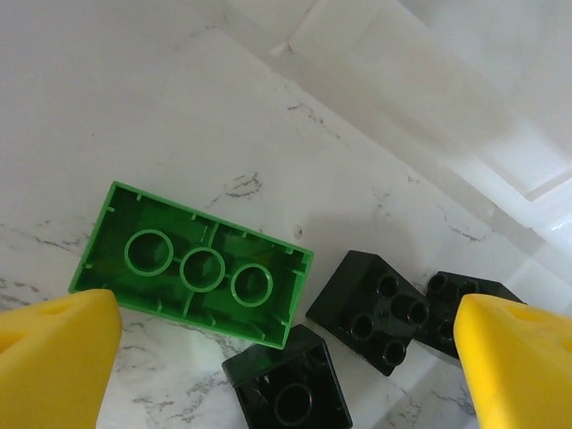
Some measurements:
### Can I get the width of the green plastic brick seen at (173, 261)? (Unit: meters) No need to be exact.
I'd say 0.03 meters.

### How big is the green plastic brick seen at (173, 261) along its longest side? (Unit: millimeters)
I make the green plastic brick seen at (173, 261) about 63 millimeters.

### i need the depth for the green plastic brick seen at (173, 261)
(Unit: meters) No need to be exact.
Looks like 0.11 meters.

